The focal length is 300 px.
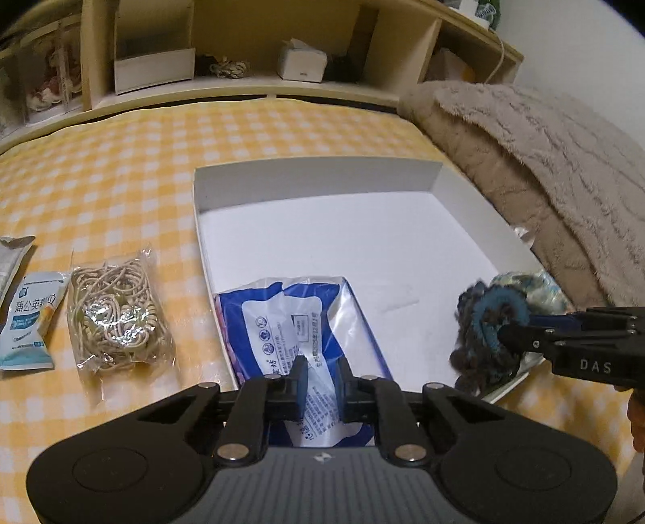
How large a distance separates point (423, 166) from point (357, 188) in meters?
0.10

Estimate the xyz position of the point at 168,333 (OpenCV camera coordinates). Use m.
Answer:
(-0.106, 0.027, 0.189)

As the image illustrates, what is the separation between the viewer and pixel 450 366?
0.743 feet

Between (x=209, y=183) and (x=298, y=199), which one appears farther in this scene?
(x=298, y=199)

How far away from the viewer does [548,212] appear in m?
0.35

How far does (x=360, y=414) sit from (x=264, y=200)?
254mm

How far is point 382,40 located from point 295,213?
2.271 feet

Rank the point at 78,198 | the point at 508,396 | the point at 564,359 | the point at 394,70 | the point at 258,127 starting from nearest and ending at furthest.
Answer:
1. the point at 564,359
2. the point at 508,396
3. the point at 78,198
4. the point at 258,127
5. the point at 394,70

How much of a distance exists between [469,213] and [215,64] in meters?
0.60

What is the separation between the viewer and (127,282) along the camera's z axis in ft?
0.60

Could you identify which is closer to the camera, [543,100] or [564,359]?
[564,359]

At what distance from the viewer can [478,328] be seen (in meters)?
0.21

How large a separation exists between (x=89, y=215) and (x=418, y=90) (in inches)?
24.70

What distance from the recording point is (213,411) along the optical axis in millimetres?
84

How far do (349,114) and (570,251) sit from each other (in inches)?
17.76

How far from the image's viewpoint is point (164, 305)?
213 mm

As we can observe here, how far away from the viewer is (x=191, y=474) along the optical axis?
4.9cm

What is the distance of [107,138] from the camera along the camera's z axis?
319 mm

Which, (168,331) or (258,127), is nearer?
(168,331)

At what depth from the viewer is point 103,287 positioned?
0.567ft

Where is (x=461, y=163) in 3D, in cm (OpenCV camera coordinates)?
(25.7, -24.0, 47.2)

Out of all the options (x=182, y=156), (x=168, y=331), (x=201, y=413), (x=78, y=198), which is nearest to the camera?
(x=201, y=413)

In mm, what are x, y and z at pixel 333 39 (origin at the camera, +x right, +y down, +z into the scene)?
(34, -695, 600)
